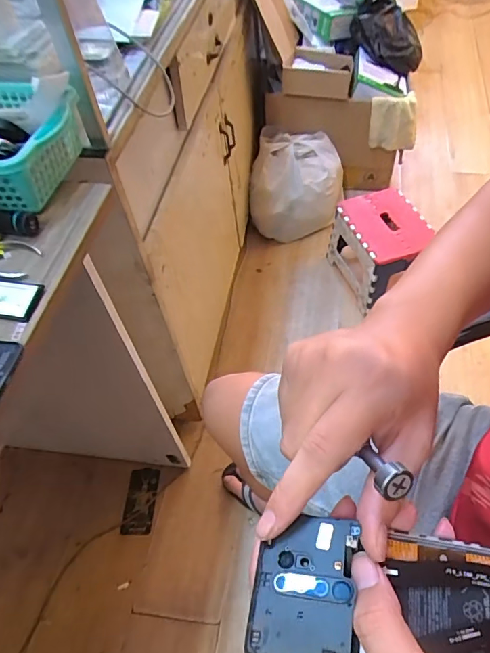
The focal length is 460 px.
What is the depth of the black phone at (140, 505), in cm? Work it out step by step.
Opposite edges: (147, 467), (134, 535)
Physical span parallel to the image plane ≈ 16.6 cm
Span in the image = √((147 - 134)² + (535 - 467)²) = 69 px
Distance from the camera = focal length · physical span / span in the image = 460 · 16.6 / 69 = 110.7 cm
